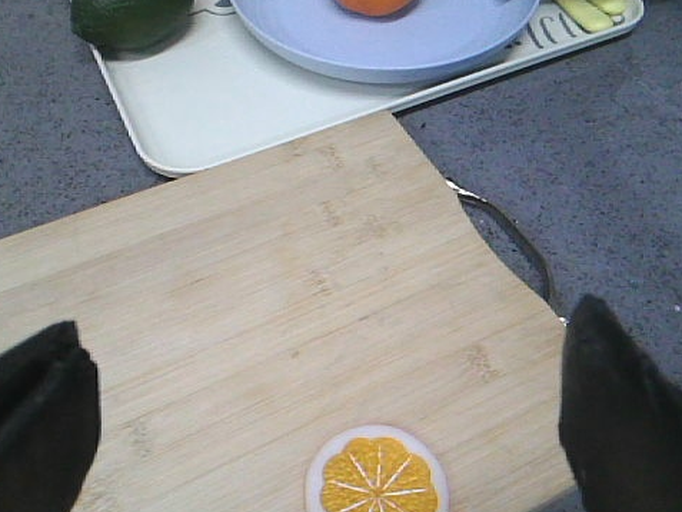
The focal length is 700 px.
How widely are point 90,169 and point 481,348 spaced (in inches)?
9.98

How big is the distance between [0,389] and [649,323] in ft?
1.11

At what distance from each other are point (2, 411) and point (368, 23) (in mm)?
472

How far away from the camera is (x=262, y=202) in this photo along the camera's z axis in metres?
0.39

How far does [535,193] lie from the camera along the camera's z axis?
412 millimetres

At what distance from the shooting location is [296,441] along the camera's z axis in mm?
306

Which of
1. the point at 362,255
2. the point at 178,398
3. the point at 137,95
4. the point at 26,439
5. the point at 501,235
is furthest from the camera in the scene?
the point at 137,95

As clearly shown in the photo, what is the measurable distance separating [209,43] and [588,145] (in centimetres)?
26.8

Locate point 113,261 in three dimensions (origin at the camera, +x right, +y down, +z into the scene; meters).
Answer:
(-0.117, 0.002, 0.363)

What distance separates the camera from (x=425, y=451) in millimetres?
301

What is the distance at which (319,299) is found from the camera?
349mm

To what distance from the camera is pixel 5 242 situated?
36.9cm

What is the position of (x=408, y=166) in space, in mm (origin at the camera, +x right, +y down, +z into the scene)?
(39, -52, 404)

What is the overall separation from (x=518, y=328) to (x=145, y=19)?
307mm

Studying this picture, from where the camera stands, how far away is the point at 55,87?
18.47 inches

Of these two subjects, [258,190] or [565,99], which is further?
[565,99]

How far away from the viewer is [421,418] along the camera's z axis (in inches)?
12.26

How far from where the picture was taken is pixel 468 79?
45.3cm

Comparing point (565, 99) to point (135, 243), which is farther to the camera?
point (565, 99)

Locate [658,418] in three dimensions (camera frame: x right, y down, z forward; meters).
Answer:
(0.037, 0.019, 0.082)

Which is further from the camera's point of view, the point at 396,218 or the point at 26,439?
the point at 396,218

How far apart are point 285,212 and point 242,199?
2.6 centimetres

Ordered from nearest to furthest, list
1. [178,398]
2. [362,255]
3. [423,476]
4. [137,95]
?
[423,476]
[178,398]
[362,255]
[137,95]
